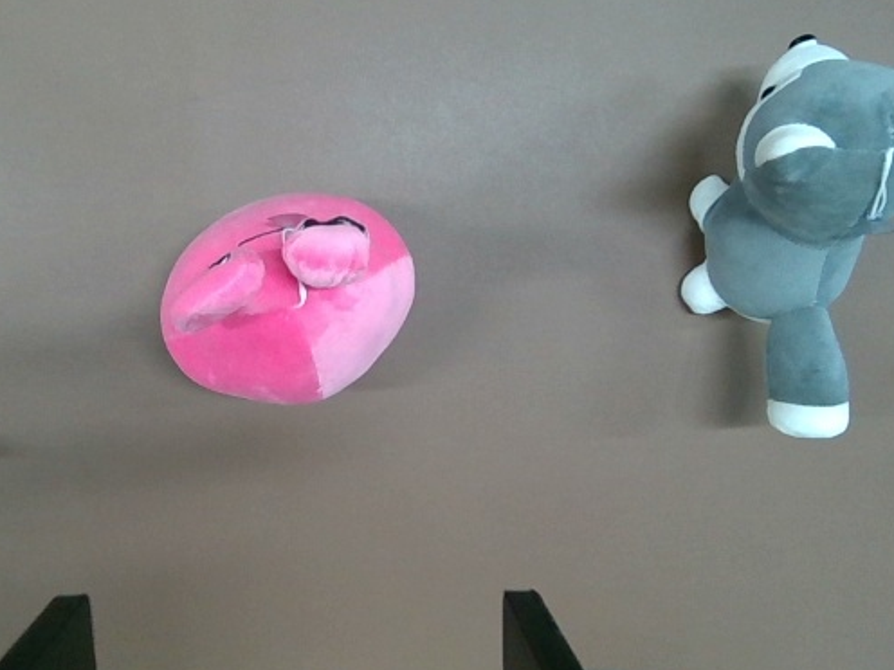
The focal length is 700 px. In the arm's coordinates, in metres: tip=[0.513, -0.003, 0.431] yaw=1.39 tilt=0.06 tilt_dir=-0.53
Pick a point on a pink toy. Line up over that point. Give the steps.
Pink toy: at (287, 299)
Going straight down, the gripper lands at: (334, 362)
Error right in the image ~ -0.027 m
Error up in the image ~ 0.044 m
Image right, in the arm's axes = (cos(yaw), sin(yaw)) = (cos(1.39), sin(1.39)) = (0.180, 0.984)
Image up, in the arm's axes = (-sin(yaw), cos(yaw)) = (-0.984, 0.180)
Move = error right * image right + error up * image up = -0.027 * (0.180, 0.984) + 0.044 * (-0.984, 0.180) = (-0.048, -0.019) m
Goal = tip + move = (0.513, -0.003) + (-0.048, -0.019) = (0.465, -0.022) m
Distance to move = sqrt((-0.048)**2 + (-0.019)**2) = 0.052 m
Lined up before the move (within 0.02 m)? 0.052 >= 0.02, so no
